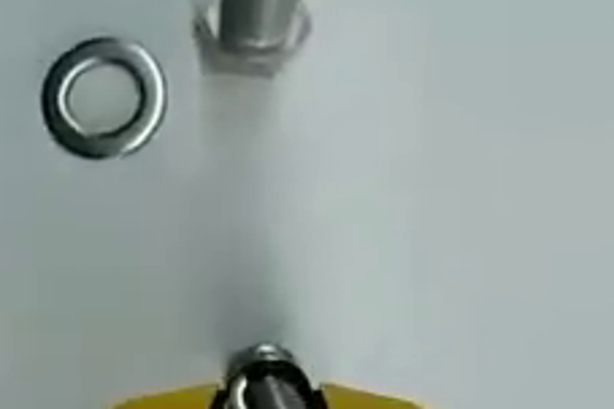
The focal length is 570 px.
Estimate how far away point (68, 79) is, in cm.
16.0
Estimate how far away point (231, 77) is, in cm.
16.6
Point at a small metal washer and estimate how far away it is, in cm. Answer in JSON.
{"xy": [125, 55], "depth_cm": 16.4}
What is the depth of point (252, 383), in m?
0.12
